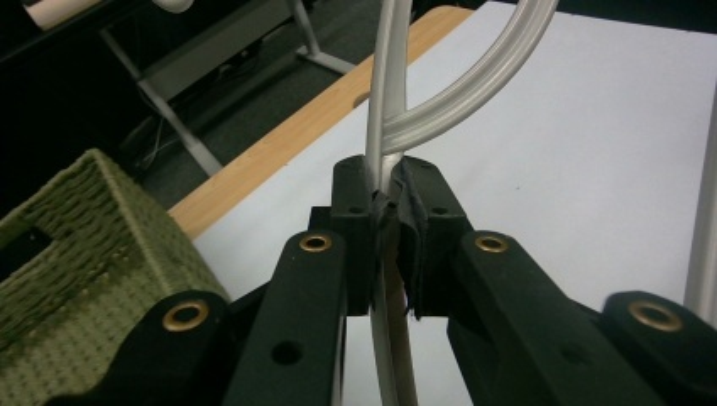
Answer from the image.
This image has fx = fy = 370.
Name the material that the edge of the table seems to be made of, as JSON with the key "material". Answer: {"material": "wood"}
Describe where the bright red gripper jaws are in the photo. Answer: The gripper jaws are black, not red, and they are in the lower middle of the photo.
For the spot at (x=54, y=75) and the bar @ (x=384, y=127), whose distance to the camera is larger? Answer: the spot at (x=54, y=75)
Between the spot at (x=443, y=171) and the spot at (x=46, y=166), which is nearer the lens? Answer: the spot at (x=443, y=171)
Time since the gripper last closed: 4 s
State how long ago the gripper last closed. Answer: 4 s
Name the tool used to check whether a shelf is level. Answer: A spirit level
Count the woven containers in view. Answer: One
